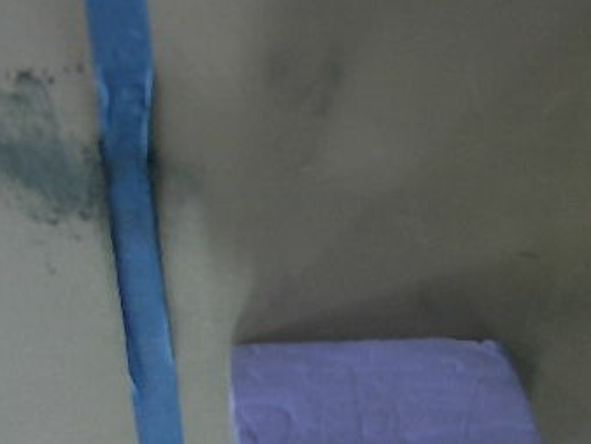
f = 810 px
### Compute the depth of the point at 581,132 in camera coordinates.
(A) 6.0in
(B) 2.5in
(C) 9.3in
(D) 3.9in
A

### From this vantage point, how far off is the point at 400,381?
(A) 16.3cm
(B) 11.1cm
A

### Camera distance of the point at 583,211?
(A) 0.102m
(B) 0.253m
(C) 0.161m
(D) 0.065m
C

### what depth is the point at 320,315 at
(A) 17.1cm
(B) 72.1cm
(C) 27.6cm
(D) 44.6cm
A

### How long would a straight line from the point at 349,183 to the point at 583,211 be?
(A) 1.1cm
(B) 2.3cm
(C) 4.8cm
C

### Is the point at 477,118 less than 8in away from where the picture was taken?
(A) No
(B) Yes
B

